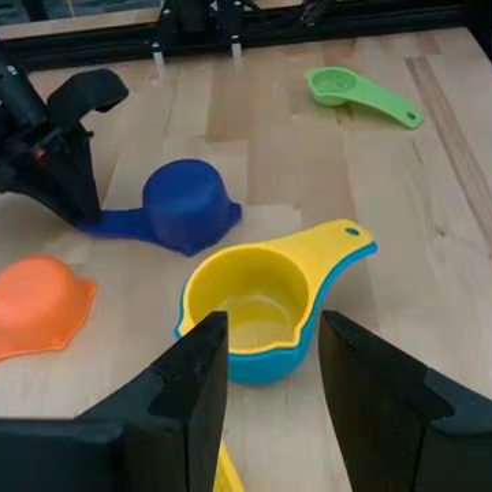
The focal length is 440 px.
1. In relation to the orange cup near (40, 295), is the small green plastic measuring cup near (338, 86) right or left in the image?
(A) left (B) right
B
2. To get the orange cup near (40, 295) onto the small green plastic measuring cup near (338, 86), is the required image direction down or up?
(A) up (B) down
A
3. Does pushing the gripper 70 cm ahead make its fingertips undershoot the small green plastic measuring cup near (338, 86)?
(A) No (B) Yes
A
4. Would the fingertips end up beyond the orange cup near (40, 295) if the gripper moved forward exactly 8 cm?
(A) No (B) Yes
A
